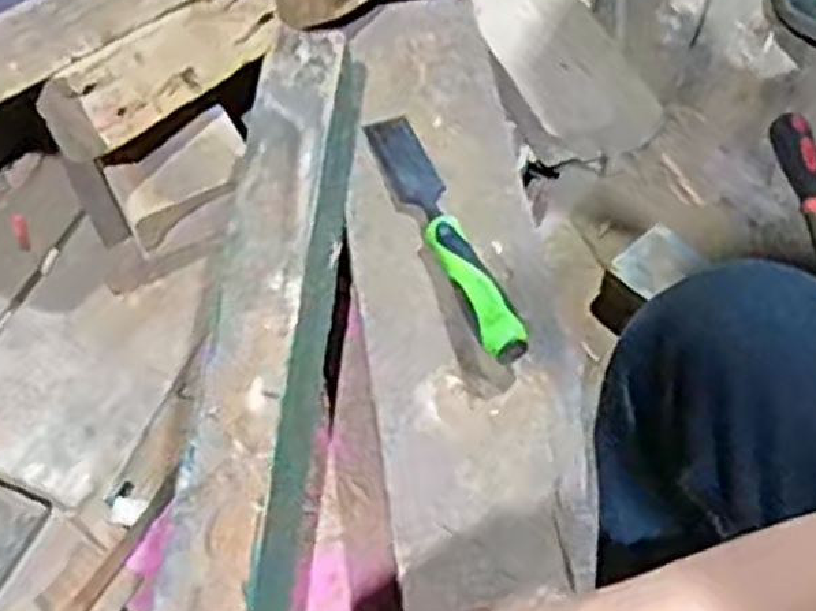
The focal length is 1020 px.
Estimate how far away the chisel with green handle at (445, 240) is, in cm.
76.0
